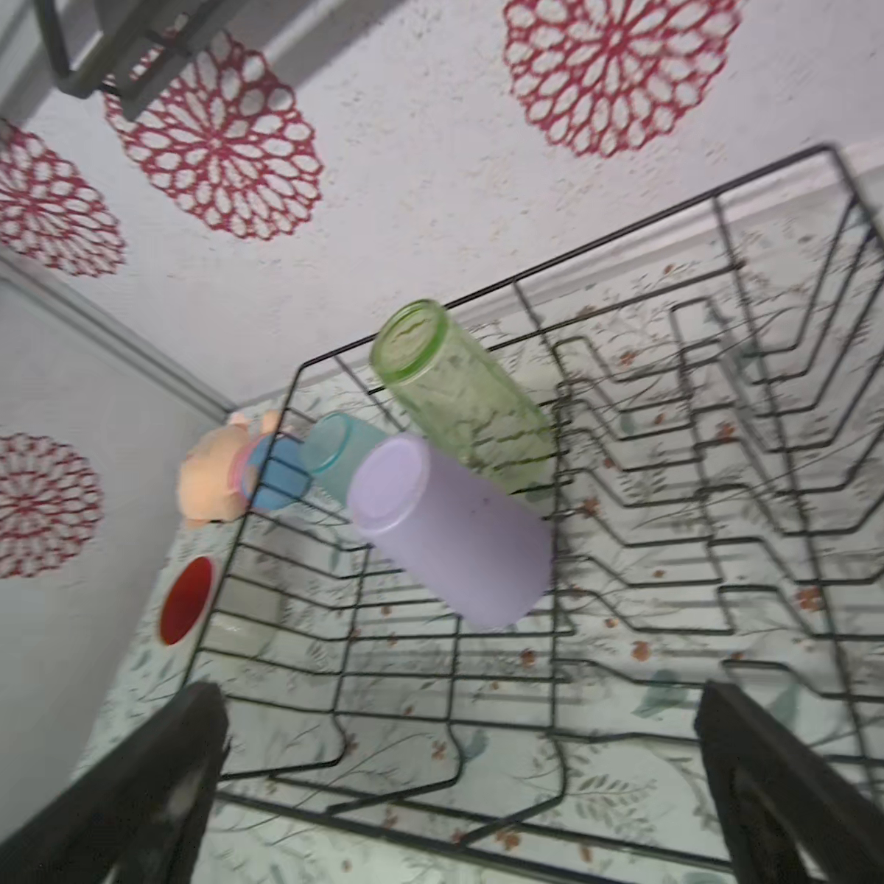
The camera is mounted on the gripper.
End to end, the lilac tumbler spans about 14.3 centimetres.
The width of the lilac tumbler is 6.9 centimetres.
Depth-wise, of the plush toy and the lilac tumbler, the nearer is the lilac tumbler.
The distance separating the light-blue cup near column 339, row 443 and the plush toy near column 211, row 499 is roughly 27.5 centimetres.
